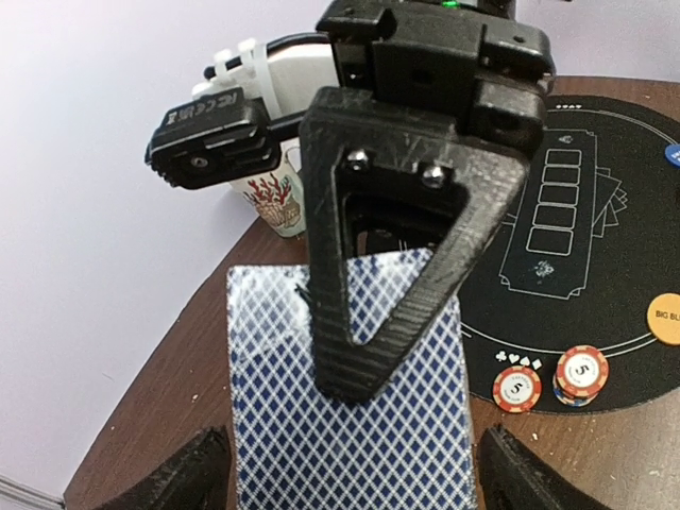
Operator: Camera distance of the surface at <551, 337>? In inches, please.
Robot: 10.5 inches.
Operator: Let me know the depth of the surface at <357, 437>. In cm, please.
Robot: 8.4 centimeters.
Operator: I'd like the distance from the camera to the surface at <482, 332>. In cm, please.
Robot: 30.2 centimeters.
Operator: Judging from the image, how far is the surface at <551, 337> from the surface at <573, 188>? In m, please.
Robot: 0.189 meters.
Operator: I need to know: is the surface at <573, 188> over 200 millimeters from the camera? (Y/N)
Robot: Y.
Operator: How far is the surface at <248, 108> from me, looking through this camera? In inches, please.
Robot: 4.6 inches.
